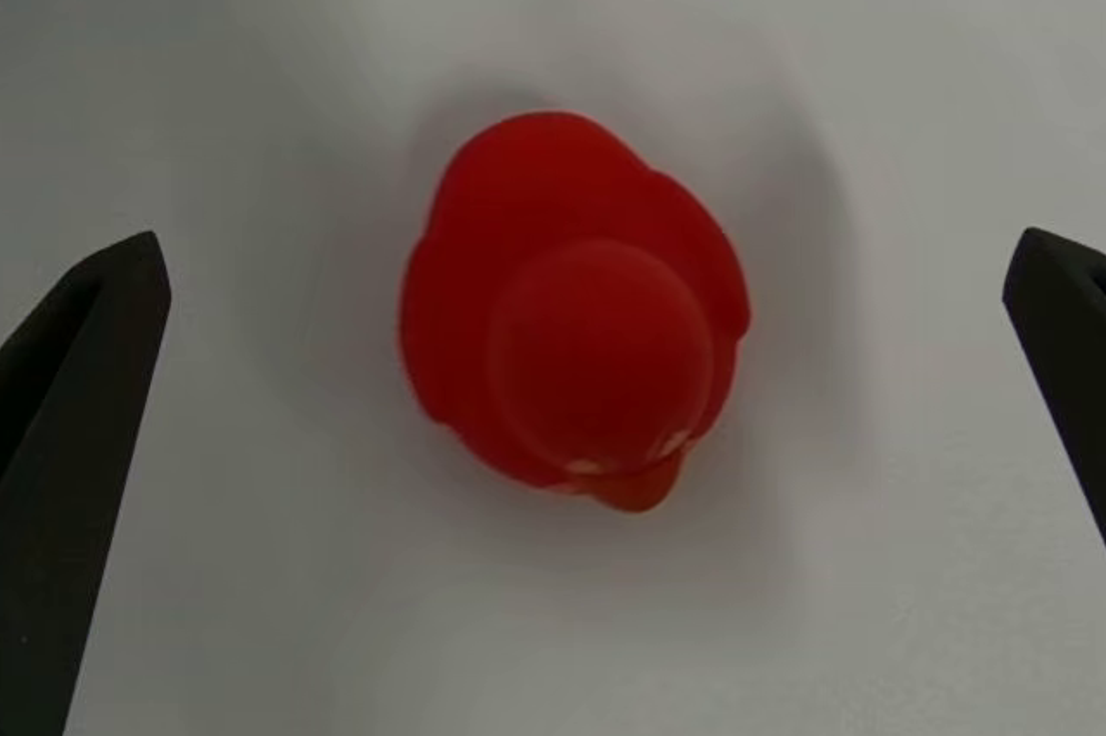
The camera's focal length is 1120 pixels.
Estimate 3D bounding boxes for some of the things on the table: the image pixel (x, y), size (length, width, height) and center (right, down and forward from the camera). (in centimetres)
- red rubber duck: [578, 318], [4.7, 4.6, 4.0], [0.2, -0.8, 15.4] cm

